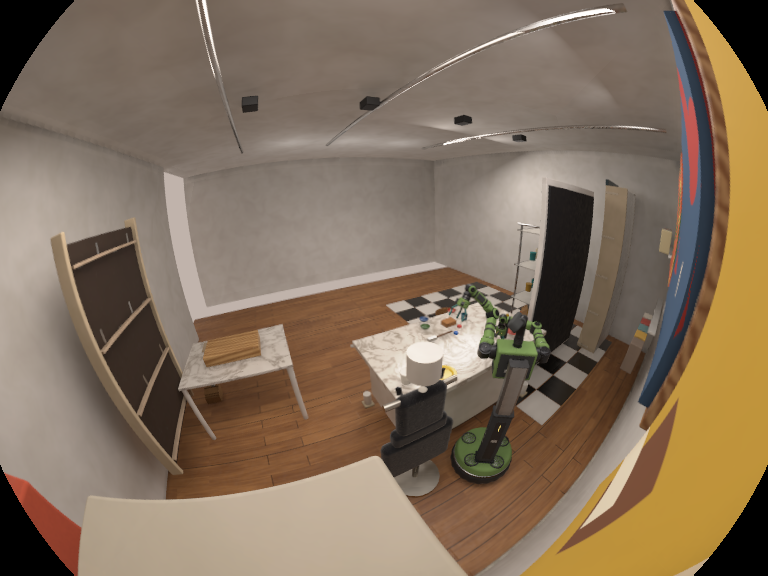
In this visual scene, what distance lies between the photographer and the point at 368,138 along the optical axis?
4018 mm

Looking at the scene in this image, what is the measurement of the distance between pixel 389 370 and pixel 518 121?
337.4cm

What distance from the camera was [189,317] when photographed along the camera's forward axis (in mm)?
3789

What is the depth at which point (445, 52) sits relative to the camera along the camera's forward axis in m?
1.175

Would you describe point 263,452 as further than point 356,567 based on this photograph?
Yes

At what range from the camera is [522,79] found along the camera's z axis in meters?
1.375

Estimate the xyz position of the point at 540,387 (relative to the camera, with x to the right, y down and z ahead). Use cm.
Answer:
(202.4, 128.7, 269.2)

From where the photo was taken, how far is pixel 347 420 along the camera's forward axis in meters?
2.537

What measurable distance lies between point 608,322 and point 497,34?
4.380 m

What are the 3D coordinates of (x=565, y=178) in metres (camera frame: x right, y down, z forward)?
(3.517, -2.122, 3.742)

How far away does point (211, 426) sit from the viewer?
7.331ft

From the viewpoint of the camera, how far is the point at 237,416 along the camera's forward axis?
8.058ft

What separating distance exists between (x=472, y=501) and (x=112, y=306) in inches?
124.36

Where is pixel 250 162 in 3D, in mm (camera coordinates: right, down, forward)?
(-3004, -2824, 4709)

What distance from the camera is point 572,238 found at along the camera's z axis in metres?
2.562

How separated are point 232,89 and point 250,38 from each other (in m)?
0.760

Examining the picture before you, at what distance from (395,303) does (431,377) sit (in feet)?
13.493

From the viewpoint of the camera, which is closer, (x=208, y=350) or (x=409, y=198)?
(x=208, y=350)

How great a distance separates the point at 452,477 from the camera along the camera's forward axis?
1794 mm

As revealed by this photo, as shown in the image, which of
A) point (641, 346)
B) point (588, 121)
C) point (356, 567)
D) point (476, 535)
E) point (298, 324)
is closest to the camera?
point (356, 567)

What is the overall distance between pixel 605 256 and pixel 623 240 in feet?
1.278

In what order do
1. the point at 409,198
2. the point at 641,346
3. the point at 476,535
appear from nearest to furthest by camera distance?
the point at 476,535 → the point at 641,346 → the point at 409,198

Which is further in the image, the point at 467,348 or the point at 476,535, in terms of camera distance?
the point at 467,348
